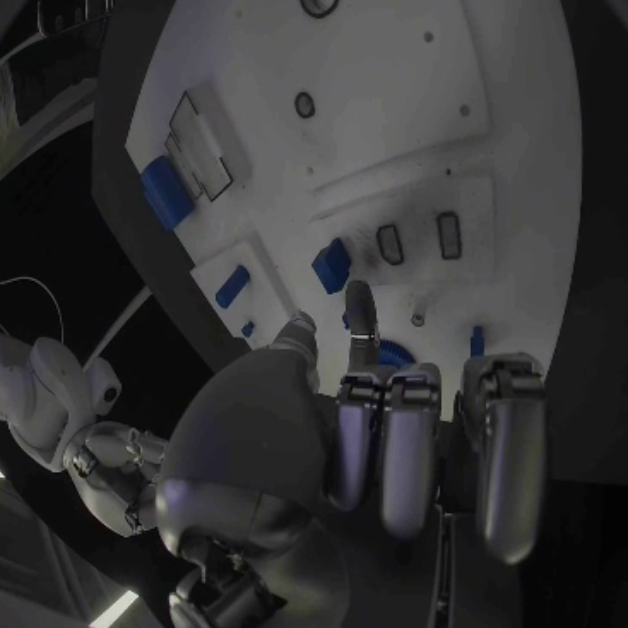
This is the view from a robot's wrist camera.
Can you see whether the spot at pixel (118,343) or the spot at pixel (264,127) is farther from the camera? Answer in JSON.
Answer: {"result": "spot at pixel (118,343)"}
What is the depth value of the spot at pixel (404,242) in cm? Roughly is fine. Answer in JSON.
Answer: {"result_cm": 14}
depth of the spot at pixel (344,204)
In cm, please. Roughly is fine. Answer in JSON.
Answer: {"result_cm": 15}
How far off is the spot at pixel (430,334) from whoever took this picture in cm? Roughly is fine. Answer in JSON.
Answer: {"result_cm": 18}
